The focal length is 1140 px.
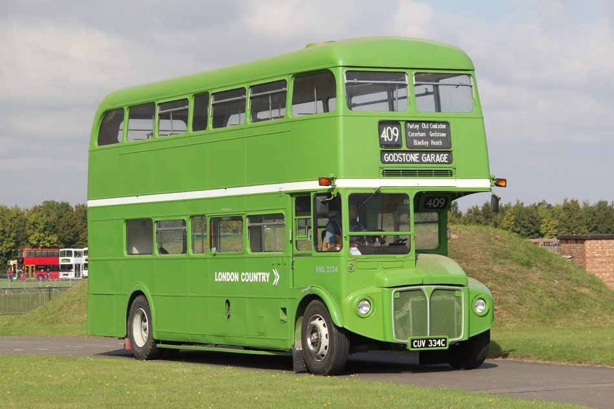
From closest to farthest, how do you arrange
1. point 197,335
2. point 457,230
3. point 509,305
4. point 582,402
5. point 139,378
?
point 582,402 < point 139,378 < point 197,335 < point 509,305 < point 457,230

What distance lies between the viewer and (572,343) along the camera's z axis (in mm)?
21016

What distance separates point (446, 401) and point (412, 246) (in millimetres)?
5194

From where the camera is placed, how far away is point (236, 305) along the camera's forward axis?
64.5 ft

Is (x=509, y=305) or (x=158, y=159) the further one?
(x=509, y=305)

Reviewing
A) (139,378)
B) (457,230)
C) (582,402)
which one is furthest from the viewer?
(457,230)

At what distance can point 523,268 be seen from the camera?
107 ft

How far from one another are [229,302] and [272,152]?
3081mm

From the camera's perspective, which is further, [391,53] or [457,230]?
[457,230]

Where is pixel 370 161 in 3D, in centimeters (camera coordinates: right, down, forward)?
(94, -65, 1700)

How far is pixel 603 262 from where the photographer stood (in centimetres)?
3728

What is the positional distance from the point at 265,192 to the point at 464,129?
3.41 meters

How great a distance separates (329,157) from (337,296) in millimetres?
2079

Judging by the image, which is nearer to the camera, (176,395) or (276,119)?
(176,395)

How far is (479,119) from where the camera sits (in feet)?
58.0

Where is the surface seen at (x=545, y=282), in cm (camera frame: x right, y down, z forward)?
(661, 217, 3164)

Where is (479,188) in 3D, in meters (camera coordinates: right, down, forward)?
(2.65, -0.24, 17.50)

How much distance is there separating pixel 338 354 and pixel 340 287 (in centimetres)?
98

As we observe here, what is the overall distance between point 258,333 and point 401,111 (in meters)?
4.58

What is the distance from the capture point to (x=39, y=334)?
35406 mm

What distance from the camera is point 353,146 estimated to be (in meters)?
16.8

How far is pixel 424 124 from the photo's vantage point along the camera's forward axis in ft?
56.8

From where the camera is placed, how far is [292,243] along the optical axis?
18.1 meters
